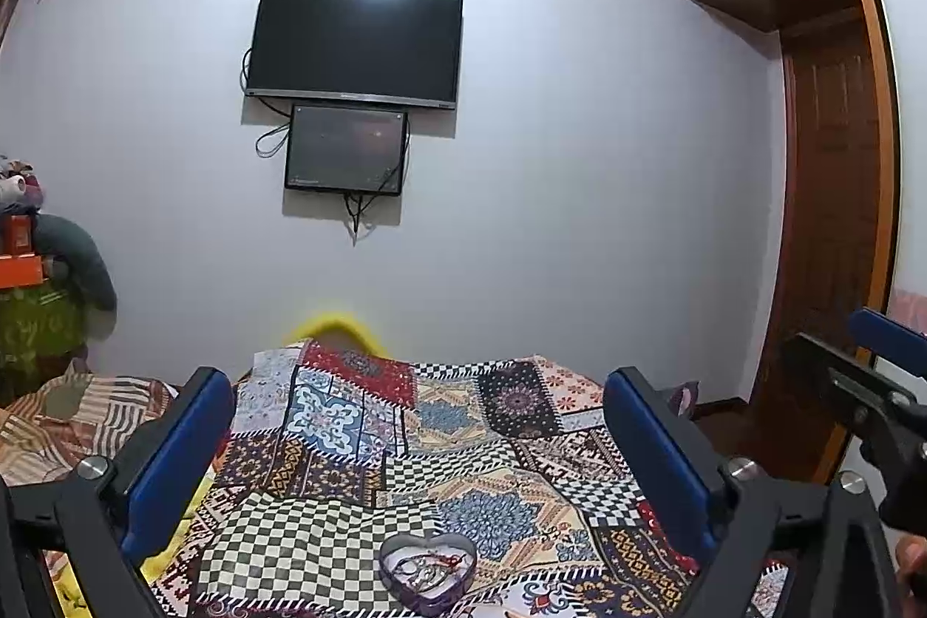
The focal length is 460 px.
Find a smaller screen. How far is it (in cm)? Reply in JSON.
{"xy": [345, 148], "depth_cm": 148.5}
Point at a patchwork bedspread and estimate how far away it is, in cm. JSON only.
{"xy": [491, 507], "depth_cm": 49.9}
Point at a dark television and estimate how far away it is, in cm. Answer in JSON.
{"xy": [352, 45], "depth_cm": 144.9}
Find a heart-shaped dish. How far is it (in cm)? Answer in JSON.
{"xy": [429, 574], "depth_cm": 37.1}
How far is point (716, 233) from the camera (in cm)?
178.0
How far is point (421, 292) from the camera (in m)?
1.647
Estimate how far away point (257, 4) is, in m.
1.452
